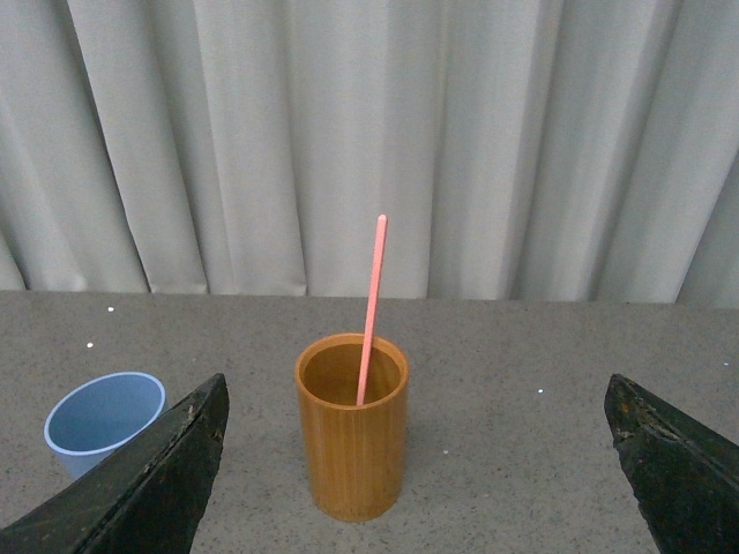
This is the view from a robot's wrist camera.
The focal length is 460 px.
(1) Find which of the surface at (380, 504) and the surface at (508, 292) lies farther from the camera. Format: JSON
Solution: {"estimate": "surface at (508, 292)"}
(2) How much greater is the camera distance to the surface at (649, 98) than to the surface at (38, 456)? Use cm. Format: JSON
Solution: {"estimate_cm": 12.7}
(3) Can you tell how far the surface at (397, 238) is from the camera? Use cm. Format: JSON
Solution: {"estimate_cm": 61.1}
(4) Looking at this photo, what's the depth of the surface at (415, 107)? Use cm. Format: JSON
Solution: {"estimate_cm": 52.6}
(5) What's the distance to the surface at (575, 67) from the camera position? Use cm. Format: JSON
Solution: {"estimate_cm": 54.2}
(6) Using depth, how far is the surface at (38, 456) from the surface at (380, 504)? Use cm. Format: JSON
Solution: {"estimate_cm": 32.3}
